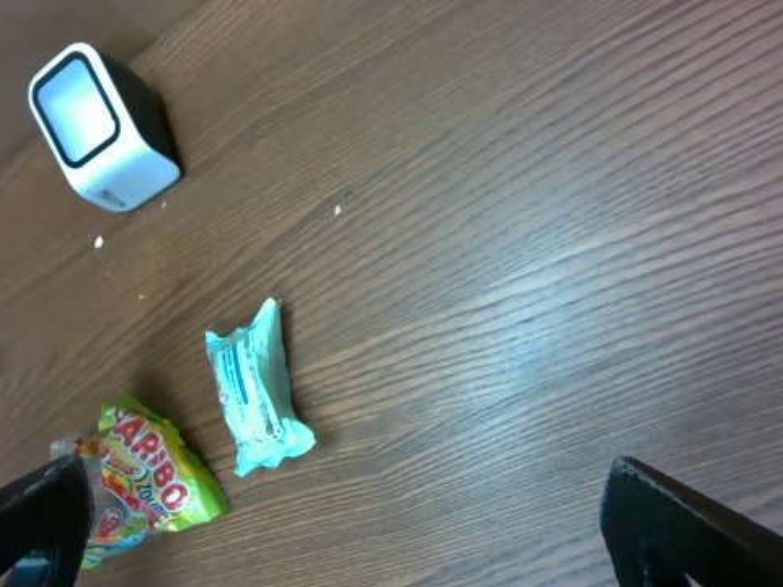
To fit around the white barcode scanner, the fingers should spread 4.2 inches.
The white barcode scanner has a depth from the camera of 17.8 inches.
